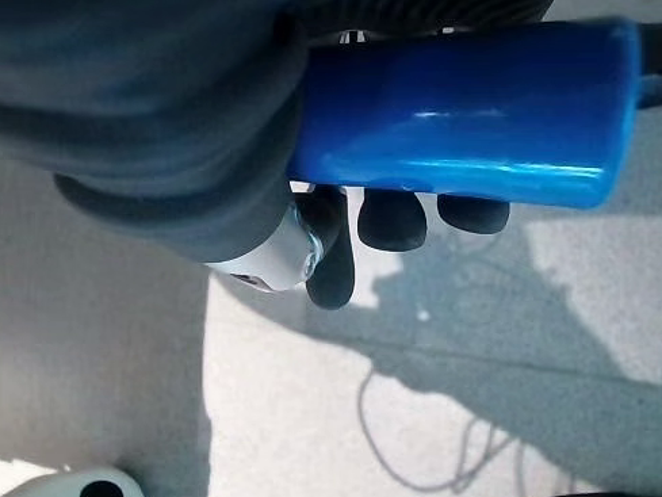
Estimate depth: the spot at pixel (248, 133). Use inches. Answer in JSON.
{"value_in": 2.5}
Let me know the depth of the spot at pixel (194, 295). Use inches. Answer in JSON.
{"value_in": 18.3}
Which object lies further away from the lens, the spot at pixel (638, 122) or the spot at pixel (439, 46)? Answer in JSON.
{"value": "spot at pixel (638, 122)"}
Straight-line distance, the spot at pixel (194, 295) to the spot at pixel (248, 133) in inches? Answer in JSON.
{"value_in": 16.9}
Between the spot at pixel (546, 64) and the spot at pixel (638, 122), how far is it in inches? Answer in JSON.
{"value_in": 15.1}
Could you estimate how far the spot at pixel (475, 455) is from the camera in inches? Answer in JSON.
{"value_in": 16.0}
Where along the depth axis is the spot at pixel (546, 64), counting from the camera in inches? Answer in JSON.
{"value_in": 3.0}
